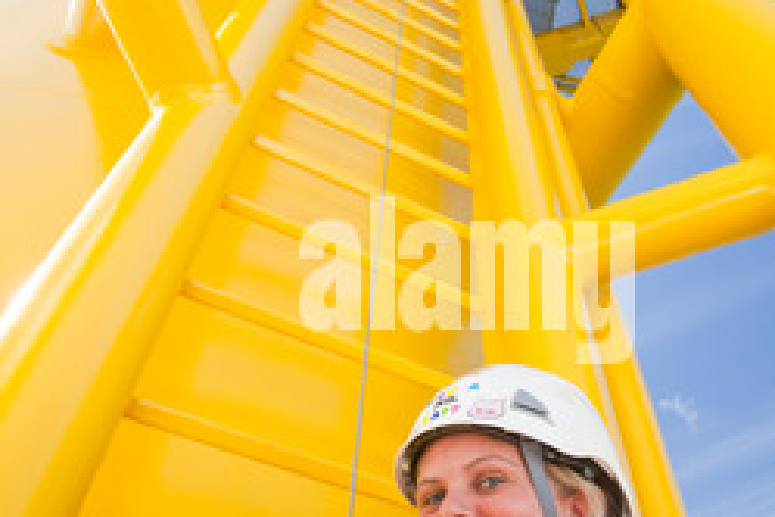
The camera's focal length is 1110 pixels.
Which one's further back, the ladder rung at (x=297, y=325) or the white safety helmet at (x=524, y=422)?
ladder rung

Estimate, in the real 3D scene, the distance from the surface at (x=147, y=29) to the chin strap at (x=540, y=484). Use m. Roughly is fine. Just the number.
1.0

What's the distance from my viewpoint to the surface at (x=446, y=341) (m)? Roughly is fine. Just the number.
2.1

